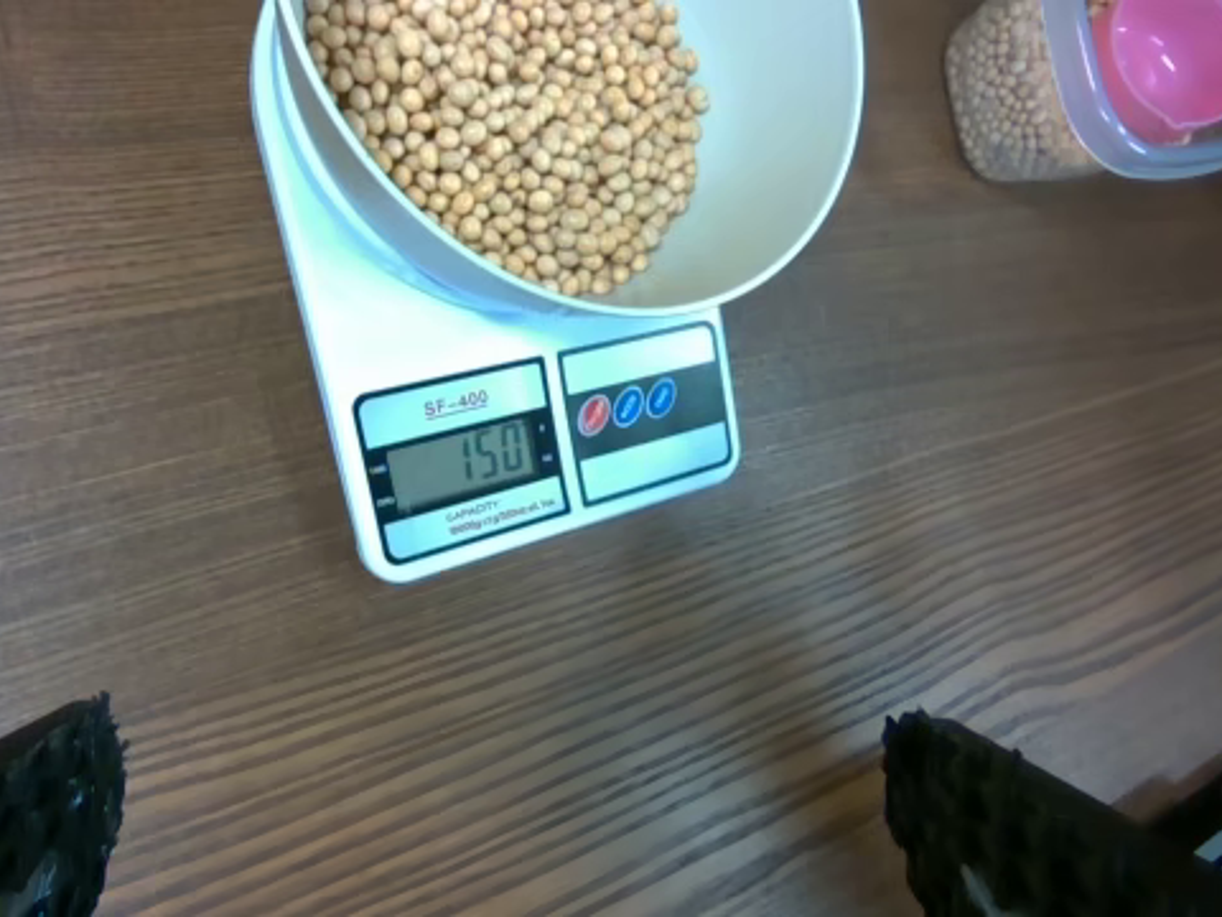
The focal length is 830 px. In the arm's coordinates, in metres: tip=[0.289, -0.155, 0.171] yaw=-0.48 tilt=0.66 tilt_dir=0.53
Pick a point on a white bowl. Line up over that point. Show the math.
White bowl: pixel (780, 47)
Spot straight below the gripper: (303, 610)
Error right in the image ~ 0.128 m
Error up in the image ~ 0.177 m
Image right, in the arm's axes = (cos(yaw), sin(yaw)) = (cos(-0.48), sin(-0.48)) = (0.887, -0.462)
Image up, in the arm's axes = (-sin(yaw), cos(yaw)) = (0.462, 0.887)
Move = error right * image right + error up * image up = 0.128 * (0.887, -0.462) + 0.177 * (0.462, 0.887) = (0.195, 0.098) m
Target = tip + move = (0.289, -0.155) + (0.195, 0.098) = (0.484, -0.057) m
Length of the move = sqrt(0.195**2 + 0.098**2) = 0.218 m
Lined up before the move (within 0.02 m)? 0.218 >= 0.02, so no
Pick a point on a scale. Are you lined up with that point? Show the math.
Scale: pixel (525, 421)
Spot straight below the gripper: (303, 610)
Error right in the image ~ 0.068 m
Error up in the image ~ 0.062 m
Image right, in the arm's axes = (cos(yaw), sin(yaw)) = (cos(-0.48), sin(-0.48)) = (0.887, -0.462)
Image up, in the arm's axes = (-sin(yaw), cos(yaw)) = (0.462, 0.887)
Move = error right * image right + error up * image up = 0.068 * (0.887, -0.462) + 0.062 * (0.462, 0.887) = (0.089, 0.024) m
Target = tip + move = (0.289, -0.155) + (0.089, 0.024) = (0.378, -0.131) m
Length of the move = sqrt(0.089**2 + 0.024**2) = 0.092 m
Lined up (within 0.02 m)? 0.092 >= 0.02, so no
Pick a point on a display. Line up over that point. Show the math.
Display: pixel (451, 467)
Spot straight below the gripper: (303, 610)
Error right in the image ~ 0.044 m
Error up in the image ~ 0.046 m
Image right, in the arm's axes = (cos(yaw), sin(yaw)) = (cos(-0.48), sin(-0.48)) = (0.887, -0.462)
Image up, in the arm's axes = (-sin(yaw), cos(yaw)) = (0.462, 0.887)
Move = error right * image right + error up * image up = 0.044 * (0.887, -0.462) + 0.046 * (0.462, 0.887) = (0.060, 0.020) m
Target = tip + move = (0.289, -0.155) + (0.060, 0.020) = (0.349, -0.135) m
Length of the move = sqrt(0.060**2 + 0.020**2) = 0.063 m
Lined up before the move (within 0.02 m)? 0.063 >= 0.02, so no
